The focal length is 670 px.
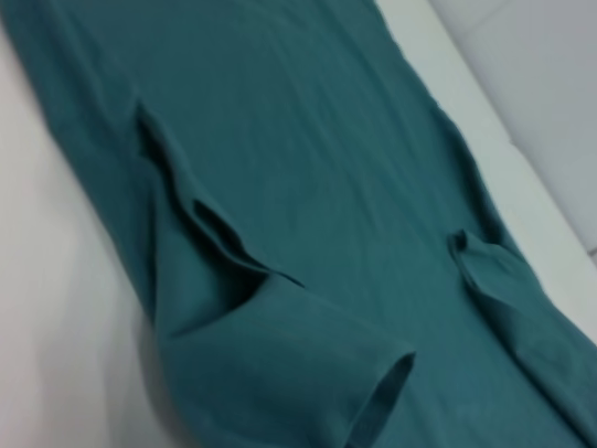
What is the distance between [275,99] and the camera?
434 mm

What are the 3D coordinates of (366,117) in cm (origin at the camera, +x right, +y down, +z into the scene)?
(5.4, -8.4, 53.1)

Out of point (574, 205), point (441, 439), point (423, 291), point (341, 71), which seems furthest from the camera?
point (574, 205)

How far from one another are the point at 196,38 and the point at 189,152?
10.6 centimetres

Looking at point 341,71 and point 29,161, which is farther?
point 341,71

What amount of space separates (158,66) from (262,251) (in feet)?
0.383

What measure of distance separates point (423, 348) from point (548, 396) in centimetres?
14.1

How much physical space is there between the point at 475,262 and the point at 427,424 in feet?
0.627

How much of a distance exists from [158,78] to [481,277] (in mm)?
284

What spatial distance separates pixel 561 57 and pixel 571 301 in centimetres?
39.0

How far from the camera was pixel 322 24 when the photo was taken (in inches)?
22.91

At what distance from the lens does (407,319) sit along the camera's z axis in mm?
398

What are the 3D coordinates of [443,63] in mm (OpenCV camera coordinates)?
(189, -210, 885)

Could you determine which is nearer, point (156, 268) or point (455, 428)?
point (156, 268)

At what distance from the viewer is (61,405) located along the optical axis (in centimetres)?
20.8

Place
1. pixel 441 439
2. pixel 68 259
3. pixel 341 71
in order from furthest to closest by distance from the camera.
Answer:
pixel 341 71 > pixel 441 439 > pixel 68 259

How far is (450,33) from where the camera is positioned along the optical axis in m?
1.018

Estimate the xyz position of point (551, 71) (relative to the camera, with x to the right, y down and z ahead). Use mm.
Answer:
(343, -208, 924)

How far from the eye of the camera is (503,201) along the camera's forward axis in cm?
72.0

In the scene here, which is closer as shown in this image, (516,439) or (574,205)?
(516,439)

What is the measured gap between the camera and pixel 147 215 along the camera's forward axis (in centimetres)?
28.5

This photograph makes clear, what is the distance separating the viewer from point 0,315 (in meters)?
0.210

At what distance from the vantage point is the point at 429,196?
0.526 m
